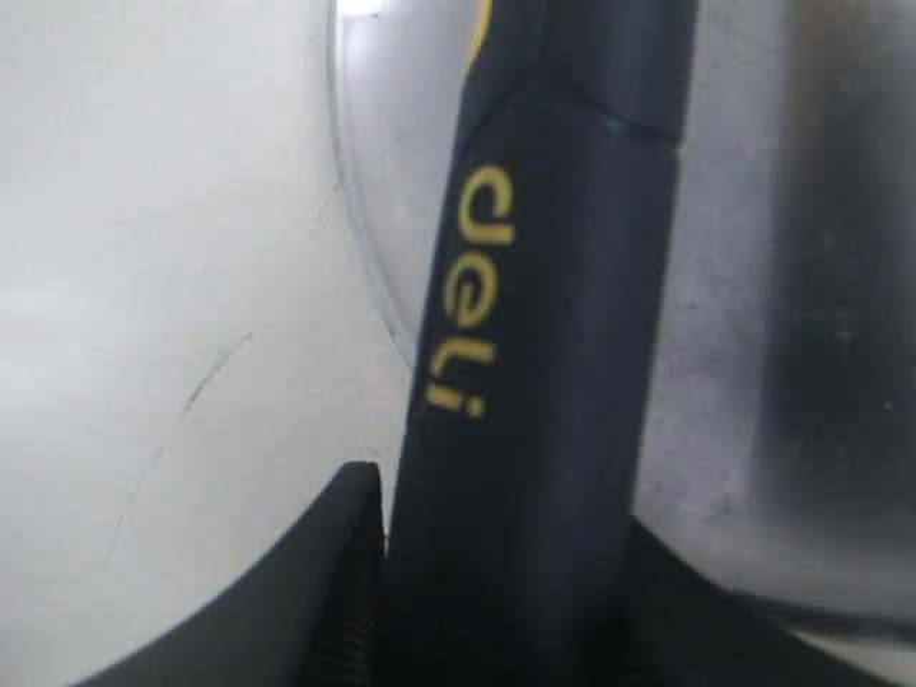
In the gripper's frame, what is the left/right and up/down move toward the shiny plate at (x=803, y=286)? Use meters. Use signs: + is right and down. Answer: +0.054, -0.038
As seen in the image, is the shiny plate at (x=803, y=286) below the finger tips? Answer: no
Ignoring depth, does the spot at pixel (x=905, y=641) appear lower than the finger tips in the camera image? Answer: yes
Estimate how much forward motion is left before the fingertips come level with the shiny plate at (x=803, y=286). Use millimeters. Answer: 6
